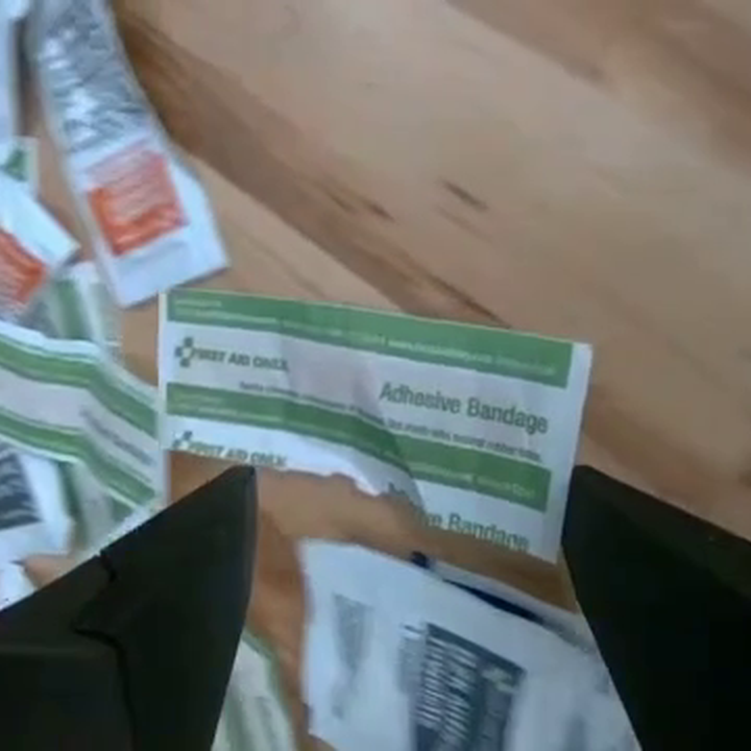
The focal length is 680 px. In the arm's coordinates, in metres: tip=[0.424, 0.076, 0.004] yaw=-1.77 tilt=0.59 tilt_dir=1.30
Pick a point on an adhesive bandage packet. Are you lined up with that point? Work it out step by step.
Adhesive bandage packet: pixel (374, 414)
Going straight down, the gripper lands at: (442, 468)
Offset right in the picture ≈ -0.013 m
Offset up in the picture ≈ 0.008 m
Picture right, in the arm's axes = (cos(yaw), sin(yaw)) = (cos(-1.77), sin(-1.77)) = (-0.198, -0.980)
Picture up, in the arm's axes = (-sin(yaw), cos(yaw)) = (0.980, -0.198)
Move = offset right * picture right + offset up * picture up = -0.013 * (-0.198, -0.980) + 0.008 * (0.980, -0.198) = (0.010, 0.011) m
Goal = tip + move = (0.424, 0.076) + (0.010, 0.011) = (0.434, 0.087) m
Length of the move = sqrt(0.010^2 + 0.011^2) = 0.015 m
Lined up (within 0.02 m)? 0.015 < 0.02, so yes
